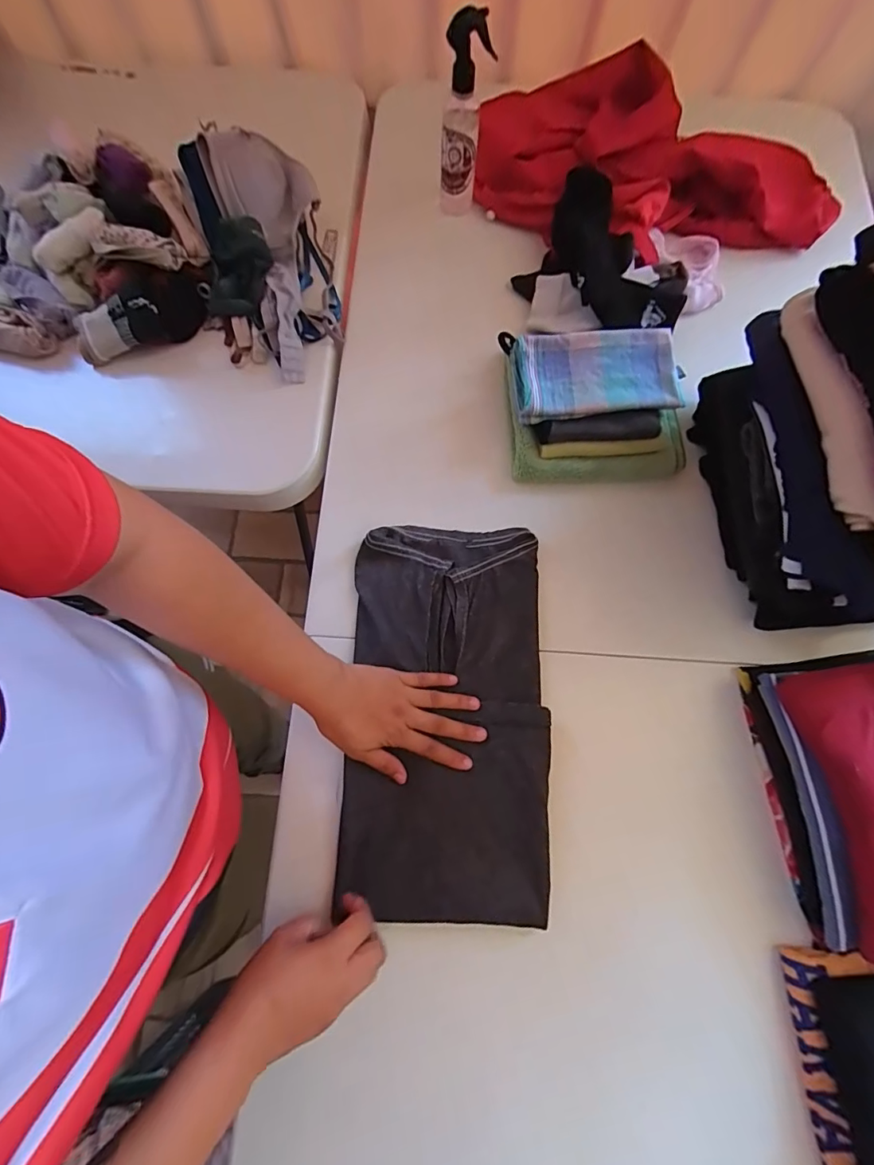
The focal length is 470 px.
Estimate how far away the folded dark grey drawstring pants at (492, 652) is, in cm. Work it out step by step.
Edge pixels: (456, 532), (440, 924)
Real size ≈ 40.6 cm
Size in pixels = √((456 - 440)² + (924 - 532)²) = 392 px
Distance = focal length × real size / size in pixels = 470 × 40.6 / 392 = 48.7 cm
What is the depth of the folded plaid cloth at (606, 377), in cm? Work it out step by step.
Edge pixels: (511, 381), (675, 363)
Real size ≈ 18.9 cm
Size in pixels = √((675 - 511)² + (381 - 363)²) = 165 px
Distance = focal length × real size / size in pixels = 470 × 18.9 / 165 = 53.8 cm
